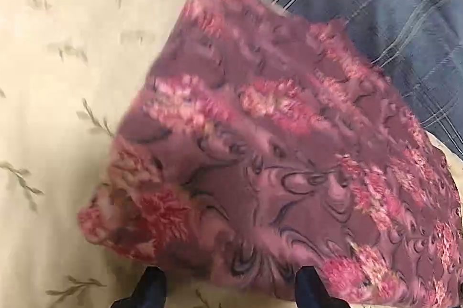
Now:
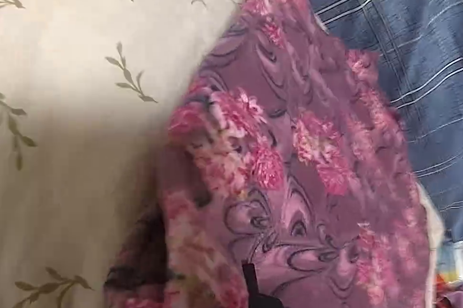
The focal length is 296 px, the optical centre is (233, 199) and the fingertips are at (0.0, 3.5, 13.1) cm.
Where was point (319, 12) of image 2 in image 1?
[276, 0]
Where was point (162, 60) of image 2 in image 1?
[123, 100]
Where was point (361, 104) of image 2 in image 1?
[329, 61]
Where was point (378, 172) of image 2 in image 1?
[360, 117]
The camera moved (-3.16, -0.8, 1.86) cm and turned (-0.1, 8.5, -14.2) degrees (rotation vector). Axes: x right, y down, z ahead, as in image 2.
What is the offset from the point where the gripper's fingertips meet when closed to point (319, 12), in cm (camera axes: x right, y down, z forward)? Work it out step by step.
In image 1: (276, 0)
Lens distortion: significant, but it mostly cancels in the depth
Corrected for the turn = (276, 0) rotated by (0.1, -8.5, 14.2) degrees = (279, 15)
Shift in x = 279 - 319 = -40 px
Pixels from centre = 279 - 233 = 46 px
Depth = (focal length * move right - pixels from centre * move ahead) / shift = (296 * (-3.16) - 46 * 1.86) / (-40) = (-935.36 - 85.56) / (-40) = -1020.92 / (-40) = 25.5 cm
Right of the camera ≈ 9.1 cm
Down from the camera ≈ -19.7 cm
From the fingertips = (right, down, depth) - fingertips = (9.1, -19.7, 25.5) - (0.0, 3.5, 13.1) = (9.1, -23.2, 12.4) cm
Between the fingers? no
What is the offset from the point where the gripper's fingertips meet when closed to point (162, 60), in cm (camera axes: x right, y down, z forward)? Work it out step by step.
In image 1: (123, 100)
Lens distortion: significant, but it mostly cancels in the depth
Corrected for the turn = (123, 100) rotated by (0.1, -8.5, 14.2) degrees = (101, 62)
Shift in x = 101 - 162 = -61 px
Pixels from centre = 101 - 233 = -132 px
Depth = (focal length * move right - pixels from centre * move ahead) / shift = (296 * (-3.16) - (-132) * 1.86) / (-61) = (-935.36 - (-245.52)) / (-61) = -689.84 / (-61) = 11.3 cm
Right of the camera ≈ -3.0 cm
Down from the camera ≈ -5.9 cm
From the fingertips = (right, down, depth) - fingertips = (-3.0, -5.9, 11.3) - (0.0, 3.5, 13.1) = (-3.0, -9.4, -1.8) cm
Between the fingers? no
